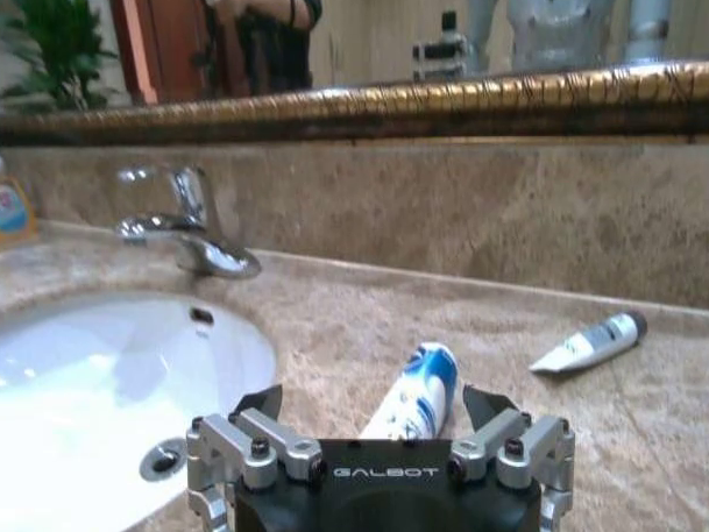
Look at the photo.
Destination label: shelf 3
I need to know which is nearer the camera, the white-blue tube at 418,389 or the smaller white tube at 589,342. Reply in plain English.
The white-blue tube.

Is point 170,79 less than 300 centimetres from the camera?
Yep.

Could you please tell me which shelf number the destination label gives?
The destination label gives shelf 3.

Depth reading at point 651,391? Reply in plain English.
Looks like 29.2 centimetres.

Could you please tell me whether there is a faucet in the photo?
Yes, there is a shiny metal faucet on the left.

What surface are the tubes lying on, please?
A beige-brown stone-look countertop

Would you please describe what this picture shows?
A robot gripper marked GALBOT reaches over a bathroom counter with two tubes on it, beside a white sink with a chrome faucet and below a gold-framed mirror.

